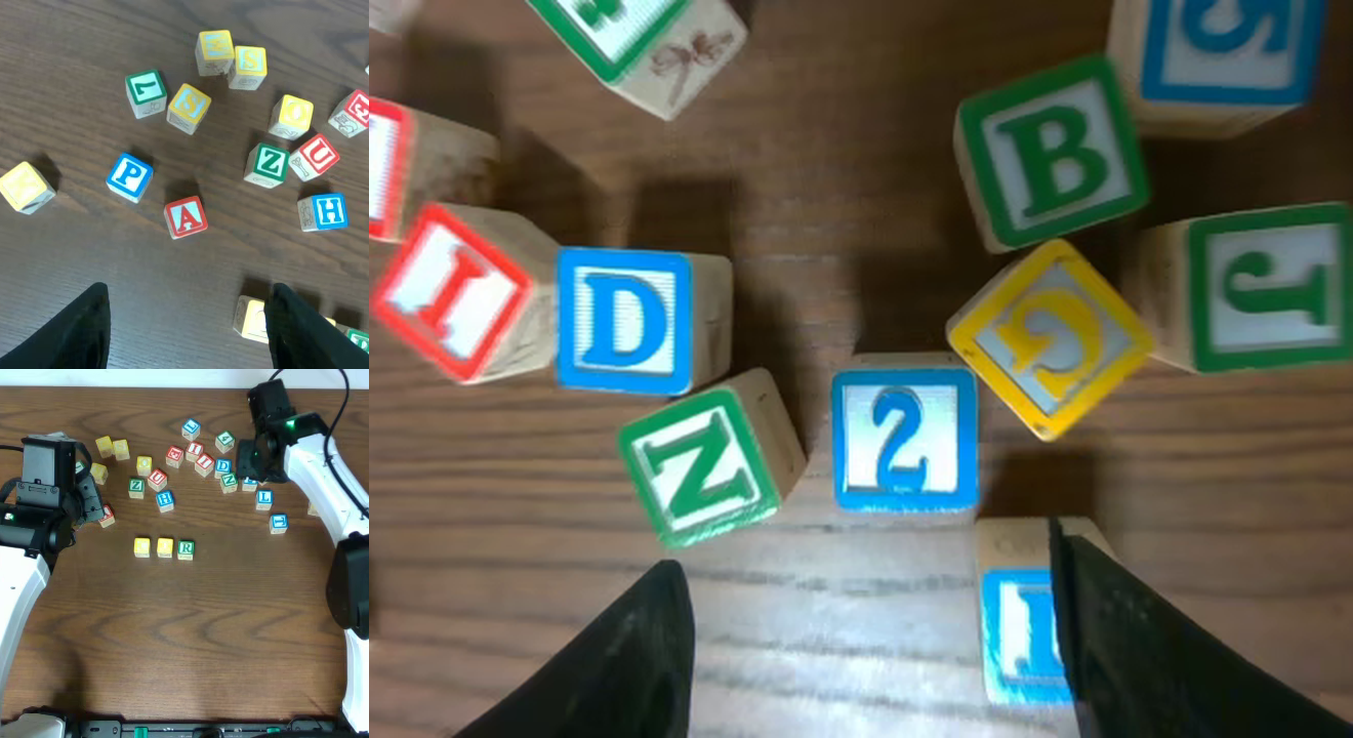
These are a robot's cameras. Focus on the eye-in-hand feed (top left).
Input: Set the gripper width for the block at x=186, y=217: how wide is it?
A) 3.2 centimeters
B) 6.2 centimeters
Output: A
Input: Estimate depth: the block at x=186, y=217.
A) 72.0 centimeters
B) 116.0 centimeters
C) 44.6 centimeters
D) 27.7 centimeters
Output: D
